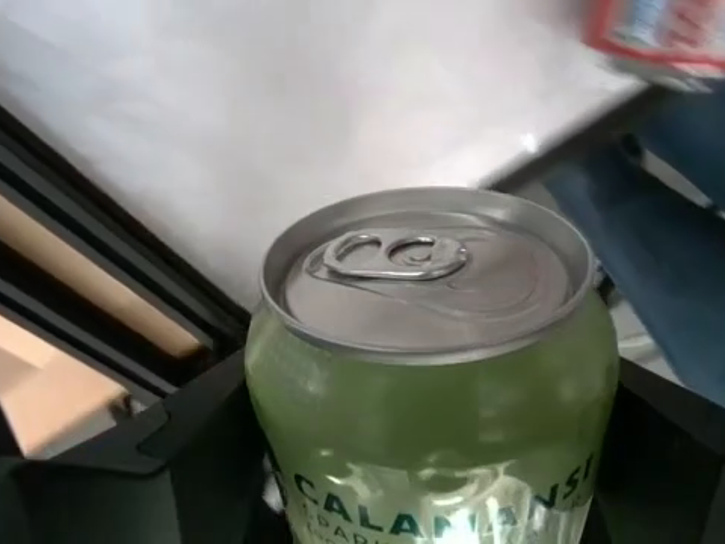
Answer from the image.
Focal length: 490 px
Operator: From the camera's point of view, is the green can at (432, 377) more than 4 cm away? Format: JSON
Robot: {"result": true}
Operator: Check whether the distance from the camera to the surface at (210, 142) is below 50 cm. Format: JSON
Robot: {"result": true}
Operator: Tell me how far it is between the surface at (609, 463) and the green can at (432, 377). (Unit: centimeters) Roughly is fine. Format: JSON
Robot: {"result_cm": 4}
Operator: Give me the range from the camera to the surface at (609, 463). (Unit: centimeters) Roughly is fine. Format: JSON
Robot: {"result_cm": 8}
Operator: farther from camera: the surface at (564, 318) or the surface at (121, 170)? Format: JSON
Robot: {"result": "surface at (121, 170)"}
Operator: Estimate depth: the surface at (663, 65). (Unit: centimeters) Roughly is fine. Format: JSON
Robot: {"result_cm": 17}
Operator: Which one's further back, the surface at (266, 238) or the surface at (248, 484)? Format: JSON
Robot: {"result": "surface at (266, 238)"}
